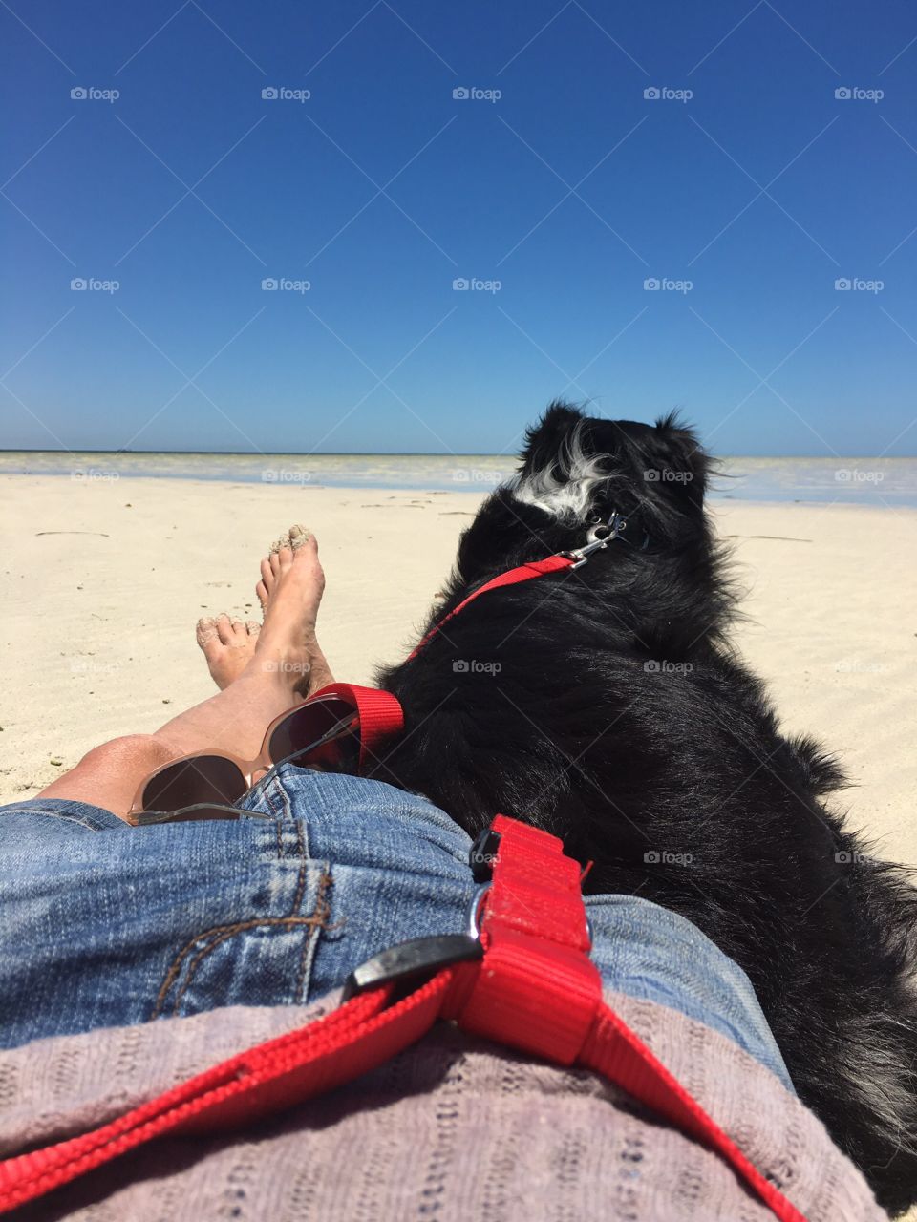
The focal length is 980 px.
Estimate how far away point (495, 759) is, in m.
0.427
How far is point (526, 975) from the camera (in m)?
0.280
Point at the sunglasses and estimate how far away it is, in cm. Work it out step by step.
Location: (282, 745)
Edge pixels: (127, 815), (396, 703)
Apparent size = √((396 − 127)² + (815 − 703)²) = 291 px
True size ≈ 15.9 cm
Distance from the camera = focal length × true size ÷ apparent size = 980 × 15.9 ÷ 291 = 53.5 cm
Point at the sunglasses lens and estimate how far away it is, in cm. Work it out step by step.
Location: (195, 784)
Edge pixels: (143, 793), (244, 776)
Apparent size = √((244 − 143)² + (793 − 776)²) = 102 px
True size ≈ 5.8 cm
Distance from the camera = focal length × true size ÷ apparent size = 980 × 5.8 ÷ 102 = 55.7 cm
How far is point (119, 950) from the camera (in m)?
0.286
